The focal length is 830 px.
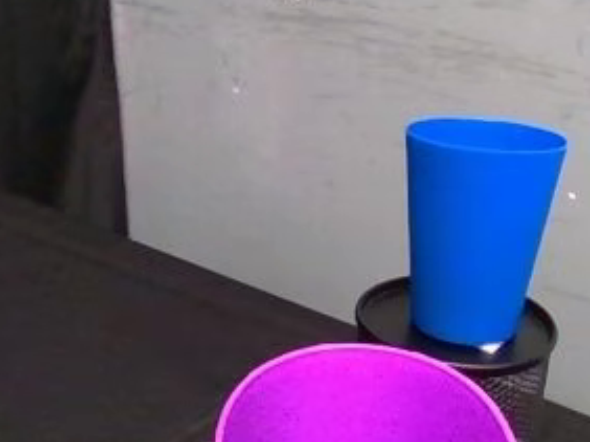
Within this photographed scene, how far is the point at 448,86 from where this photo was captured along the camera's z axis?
0.77 m

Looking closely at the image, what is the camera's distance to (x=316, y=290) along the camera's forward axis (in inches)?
37.29

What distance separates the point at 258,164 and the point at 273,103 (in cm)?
7.7

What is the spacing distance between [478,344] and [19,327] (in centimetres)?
31.7

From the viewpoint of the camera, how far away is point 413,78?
0.80m

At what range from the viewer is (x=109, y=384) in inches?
18.45

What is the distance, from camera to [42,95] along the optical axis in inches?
39.20

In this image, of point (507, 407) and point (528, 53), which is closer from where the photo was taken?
point (507, 407)

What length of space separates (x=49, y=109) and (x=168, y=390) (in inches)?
24.88

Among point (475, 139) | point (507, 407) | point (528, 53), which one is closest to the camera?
point (507, 407)

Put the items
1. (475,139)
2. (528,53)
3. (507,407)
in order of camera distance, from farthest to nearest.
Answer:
1. (528,53)
2. (475,139)
3. (507,407)

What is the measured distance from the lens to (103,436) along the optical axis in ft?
1.38

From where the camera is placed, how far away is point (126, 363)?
1.617ft

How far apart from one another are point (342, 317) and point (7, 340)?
48.2cm

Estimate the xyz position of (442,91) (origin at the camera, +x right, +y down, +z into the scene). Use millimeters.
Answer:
(140, -123, 777)

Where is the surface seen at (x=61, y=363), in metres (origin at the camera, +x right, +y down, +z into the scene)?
(-0.138, 0.084, 0.489)

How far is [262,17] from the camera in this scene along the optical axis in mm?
901

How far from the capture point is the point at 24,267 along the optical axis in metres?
0.62

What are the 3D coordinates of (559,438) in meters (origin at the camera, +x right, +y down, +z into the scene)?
(0.142, 0.117, 0.442)

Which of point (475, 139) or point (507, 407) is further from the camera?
point (475, 139)

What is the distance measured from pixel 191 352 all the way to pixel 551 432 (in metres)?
0.21

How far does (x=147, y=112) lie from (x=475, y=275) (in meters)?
0.81
